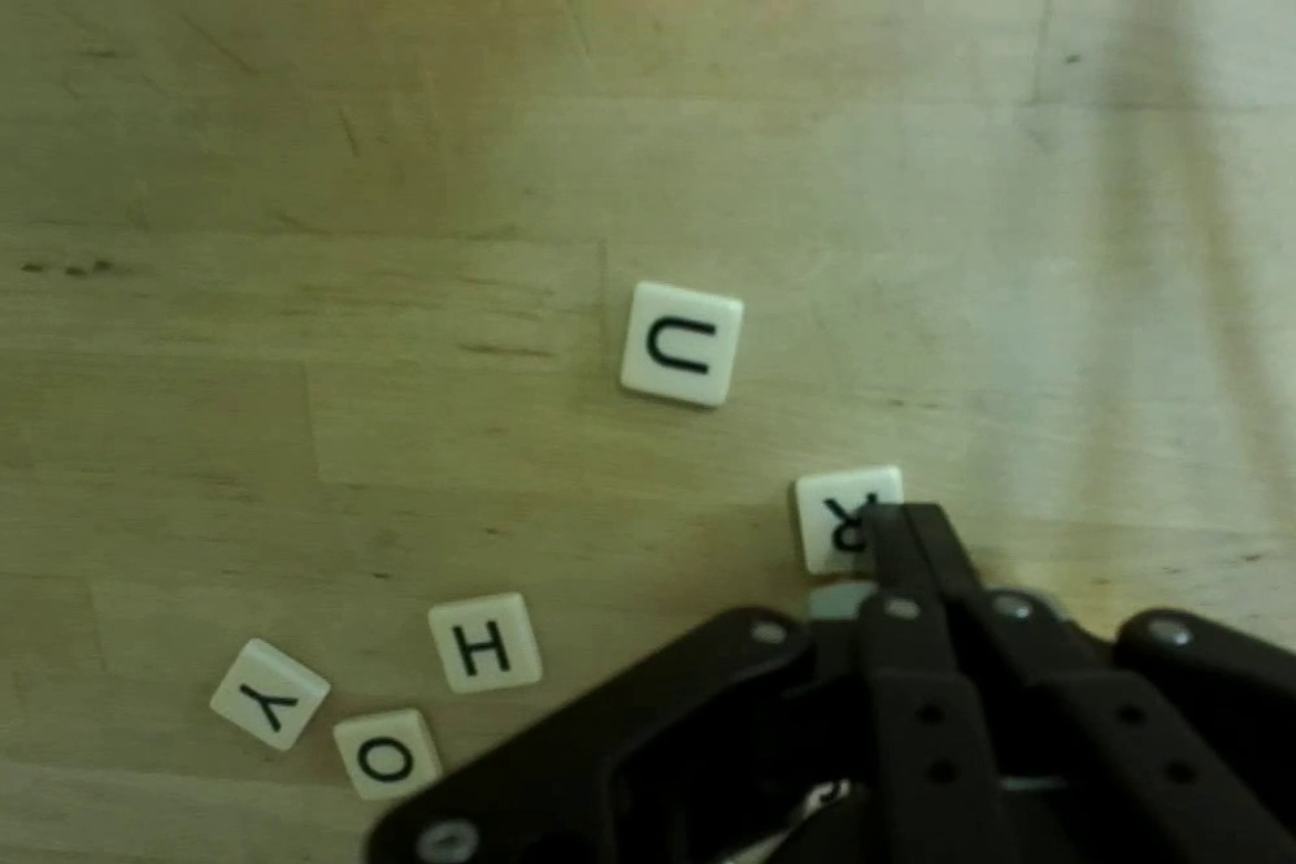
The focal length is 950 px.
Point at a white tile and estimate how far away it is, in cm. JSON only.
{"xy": [685, 322], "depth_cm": 16.1}
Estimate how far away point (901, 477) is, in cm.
17.1
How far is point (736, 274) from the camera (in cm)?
16.2
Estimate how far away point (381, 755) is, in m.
0.196
